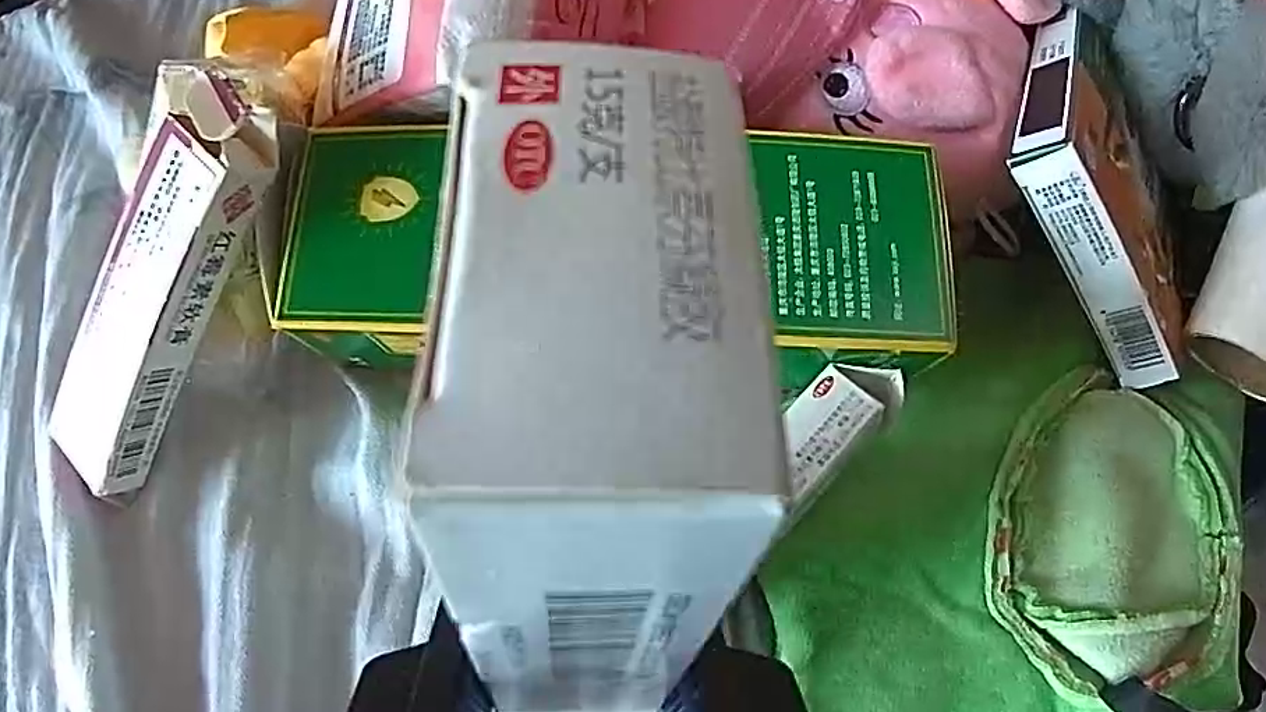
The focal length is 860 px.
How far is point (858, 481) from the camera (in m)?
0.211
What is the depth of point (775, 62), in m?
0.218
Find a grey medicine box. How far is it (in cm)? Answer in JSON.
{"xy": [593, 318], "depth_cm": 5.1}
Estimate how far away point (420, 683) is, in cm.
8.7
